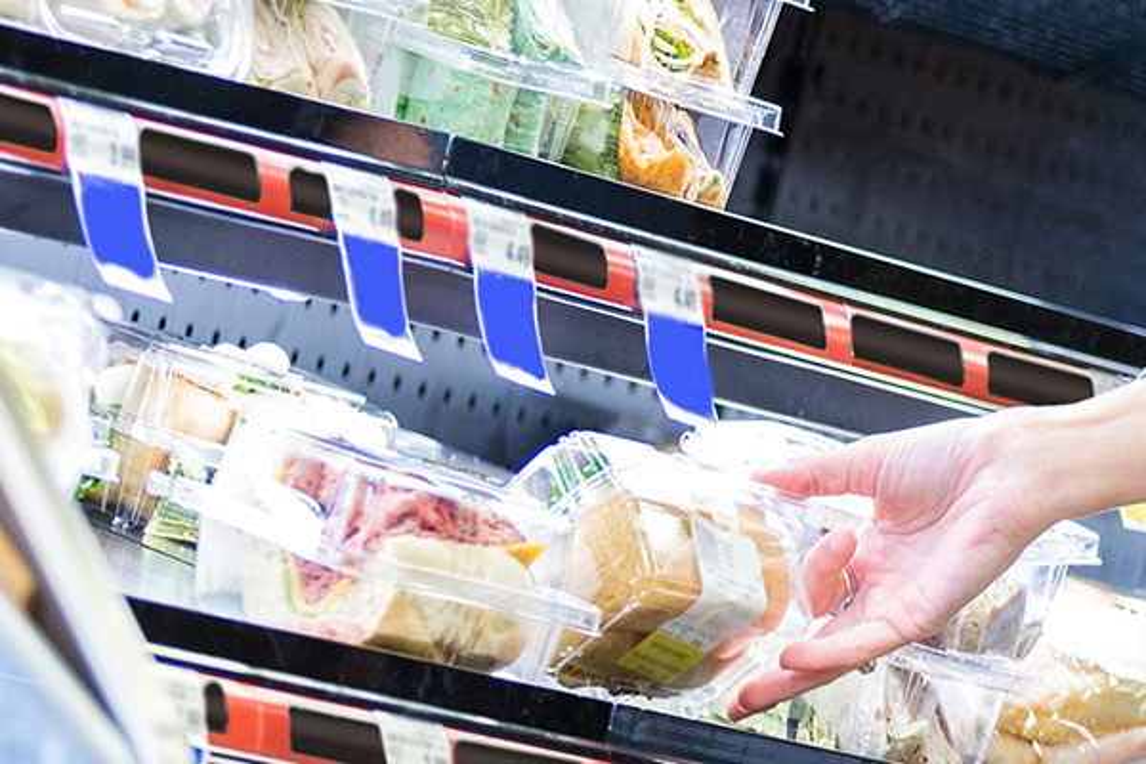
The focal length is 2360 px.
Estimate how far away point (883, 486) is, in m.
1.116
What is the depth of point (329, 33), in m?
1.104
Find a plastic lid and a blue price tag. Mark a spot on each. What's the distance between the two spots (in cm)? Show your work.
Plastic lid: at (379, 512), depth ≈ 97.3 cm
Blue price tag: at (111, 197), depth ≈ 99.7 cm
Difference across the image ≈ 17.5 cm
Depth difference = 99.7 − 97.3 = 2.4 cm
Straight-line distance = √(difference across the image² + depth difference²) = √(17.5² + 2.4²) = 17.7 cm
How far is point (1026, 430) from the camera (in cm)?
107.0
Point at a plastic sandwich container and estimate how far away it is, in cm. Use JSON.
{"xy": [382, 552], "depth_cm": 96.1}
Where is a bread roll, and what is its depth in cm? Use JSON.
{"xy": [396, 602], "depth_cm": 96.1}
